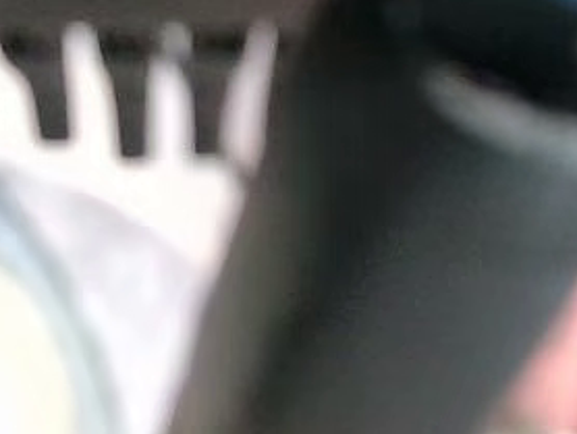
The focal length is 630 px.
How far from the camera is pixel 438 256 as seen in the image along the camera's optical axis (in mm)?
44

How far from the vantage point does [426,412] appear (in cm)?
5.2

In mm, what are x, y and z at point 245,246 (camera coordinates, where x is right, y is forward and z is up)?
(-4, 55, -3)

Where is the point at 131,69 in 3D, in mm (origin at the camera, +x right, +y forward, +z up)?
(-28, 108, 26)

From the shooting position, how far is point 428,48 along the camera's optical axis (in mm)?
47

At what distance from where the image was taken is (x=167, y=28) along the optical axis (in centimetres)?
6.8

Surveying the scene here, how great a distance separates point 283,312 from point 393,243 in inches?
0.40

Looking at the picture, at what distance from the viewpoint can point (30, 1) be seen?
0.193 ft

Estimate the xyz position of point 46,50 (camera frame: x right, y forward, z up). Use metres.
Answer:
(-0.040, 0.100, 0.028)

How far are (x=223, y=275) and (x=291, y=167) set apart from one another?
12 mm

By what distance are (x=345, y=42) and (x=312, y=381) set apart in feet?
0.086

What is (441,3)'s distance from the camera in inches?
1.98

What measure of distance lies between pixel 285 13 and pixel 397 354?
0.034 metres

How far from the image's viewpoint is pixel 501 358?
49mm

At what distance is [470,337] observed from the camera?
0.157ft

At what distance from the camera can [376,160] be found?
0.045 m
